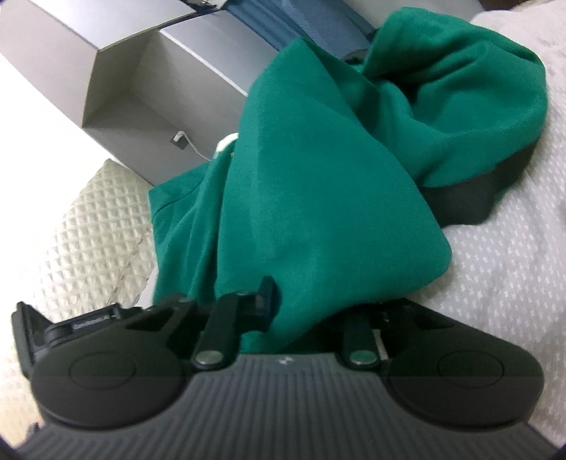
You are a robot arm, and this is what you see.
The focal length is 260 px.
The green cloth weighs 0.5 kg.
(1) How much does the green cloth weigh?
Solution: 0.5 kg
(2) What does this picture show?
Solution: A black gripper is at a crumpled green cloth on a pale fabric surface, with a grey cabinet-like unit behind it.
(3) delta depth point column 148, row 95 vs point column 136, row 34?
Solution: 362 mm
(4) Camera distance of the grey cabinet at column 141, row 88?
Solution: 1087 mm
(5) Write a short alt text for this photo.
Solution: A tilted close-up of green fabric at the jaws of a black gripper.
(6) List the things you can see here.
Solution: A green cloth, a black gripper, a pale textured fabric surface, a cream quilted surface, a grey unit with an open compartment, a white cable and some blue fabric.
(7) How far from the camera would you say point column 83, row 201 is?
Solution: 814 mm
(8) Is point column 147, row 139 less than 700 mm away from where the picture was taken?
Solution: no
